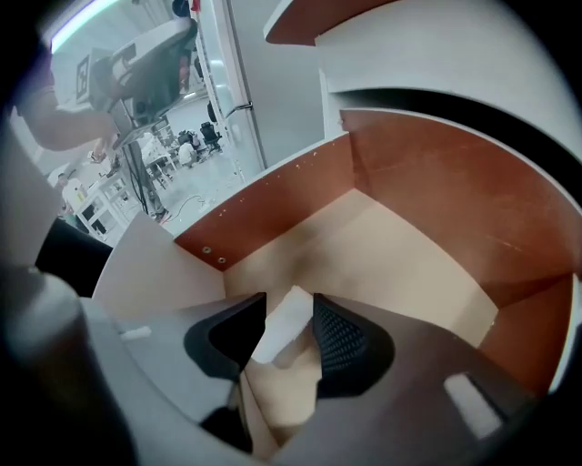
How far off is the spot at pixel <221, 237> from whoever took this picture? 173 millimetres
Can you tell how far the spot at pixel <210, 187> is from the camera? 1587 millimetres
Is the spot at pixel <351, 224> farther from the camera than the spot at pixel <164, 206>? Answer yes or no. no
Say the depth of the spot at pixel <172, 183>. 2309 millimetres
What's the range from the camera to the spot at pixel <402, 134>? 95 millimetres
